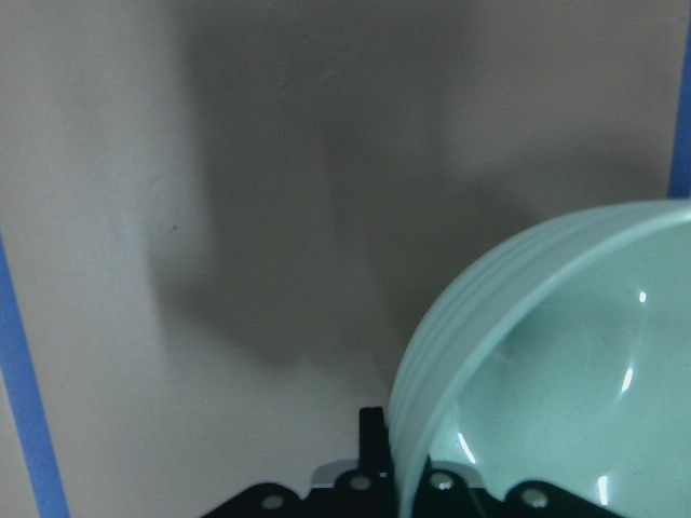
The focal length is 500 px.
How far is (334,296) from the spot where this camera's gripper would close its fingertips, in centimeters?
5.1

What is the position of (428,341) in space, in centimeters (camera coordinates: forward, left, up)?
(14.1, -2.2, -2.3)

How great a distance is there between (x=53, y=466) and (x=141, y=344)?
2.19 inches

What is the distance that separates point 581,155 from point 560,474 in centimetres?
11.8

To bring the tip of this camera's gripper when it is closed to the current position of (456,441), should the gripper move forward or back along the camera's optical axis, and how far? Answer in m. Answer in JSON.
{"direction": "forward", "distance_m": 0.024}

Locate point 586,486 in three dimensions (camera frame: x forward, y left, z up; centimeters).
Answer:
(18.7, -8.9, -8.4)

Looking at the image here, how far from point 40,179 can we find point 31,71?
31 mm

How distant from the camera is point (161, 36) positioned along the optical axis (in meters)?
0.15

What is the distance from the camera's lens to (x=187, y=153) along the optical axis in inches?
6.19

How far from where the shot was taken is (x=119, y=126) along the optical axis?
15.2cm

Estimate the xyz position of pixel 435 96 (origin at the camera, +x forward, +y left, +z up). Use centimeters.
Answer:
(16.4, -2.9, 5.4)

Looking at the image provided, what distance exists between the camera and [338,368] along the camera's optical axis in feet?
0.60

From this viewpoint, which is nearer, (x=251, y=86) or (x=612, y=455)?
(x=251, y=86)

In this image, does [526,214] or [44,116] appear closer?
[44,116]

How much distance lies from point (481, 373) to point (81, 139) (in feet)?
0.51

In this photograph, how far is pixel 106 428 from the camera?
0.574 feet

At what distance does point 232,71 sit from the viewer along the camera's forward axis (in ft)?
0.50

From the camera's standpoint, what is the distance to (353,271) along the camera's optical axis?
0.571ft

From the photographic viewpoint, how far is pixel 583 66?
17.0 centimetres

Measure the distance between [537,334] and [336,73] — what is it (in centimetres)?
11.4

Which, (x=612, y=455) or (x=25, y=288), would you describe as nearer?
(x=25, y=288)

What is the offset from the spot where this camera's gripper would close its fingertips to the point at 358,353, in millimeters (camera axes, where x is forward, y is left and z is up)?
(22, 9, 24)

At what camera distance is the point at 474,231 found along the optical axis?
178 millimetres

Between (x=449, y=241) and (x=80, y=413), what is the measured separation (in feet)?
0.47

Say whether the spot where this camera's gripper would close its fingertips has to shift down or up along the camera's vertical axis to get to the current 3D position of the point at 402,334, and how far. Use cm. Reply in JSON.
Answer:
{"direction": "up", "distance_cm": 3.1}
